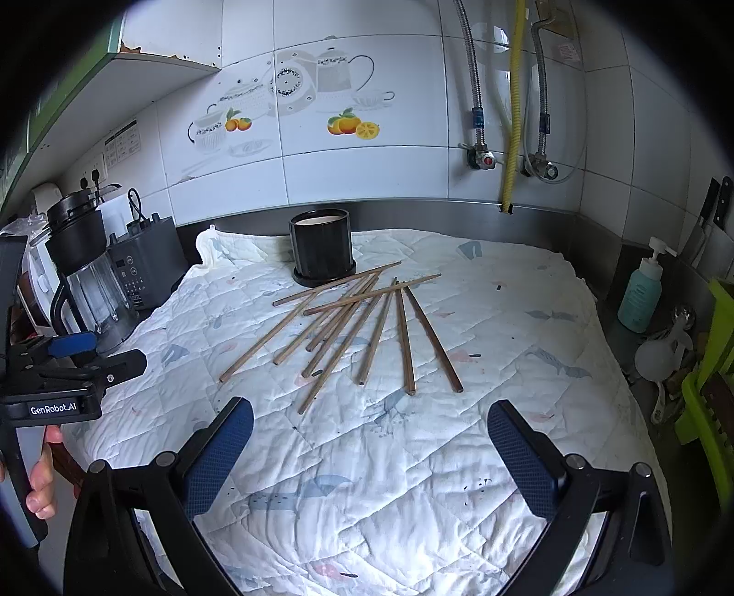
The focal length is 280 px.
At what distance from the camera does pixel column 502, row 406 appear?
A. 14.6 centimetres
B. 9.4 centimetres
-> B
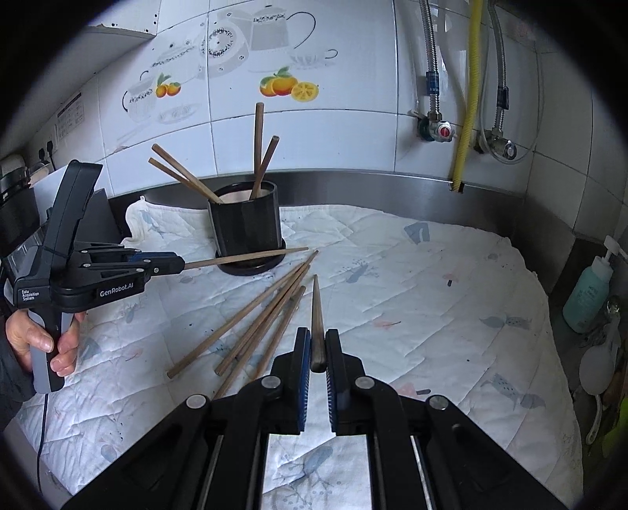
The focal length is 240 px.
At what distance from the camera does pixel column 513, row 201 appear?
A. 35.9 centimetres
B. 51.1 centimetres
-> A
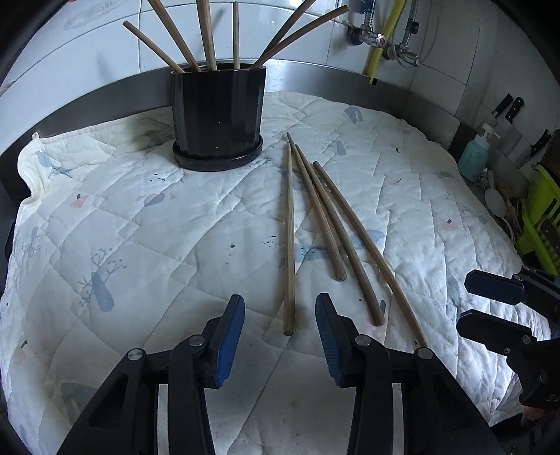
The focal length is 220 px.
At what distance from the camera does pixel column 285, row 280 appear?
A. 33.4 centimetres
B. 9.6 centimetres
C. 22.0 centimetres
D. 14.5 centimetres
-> D
